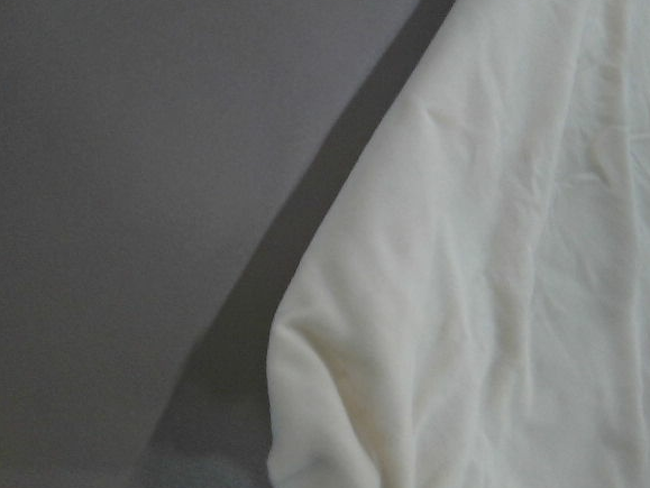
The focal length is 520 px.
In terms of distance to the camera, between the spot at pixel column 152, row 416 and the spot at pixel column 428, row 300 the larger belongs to the spot at pixel column 428, row 300.
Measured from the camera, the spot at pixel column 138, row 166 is 153 millimeters away.
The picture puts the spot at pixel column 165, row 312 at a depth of 155 millimeters.
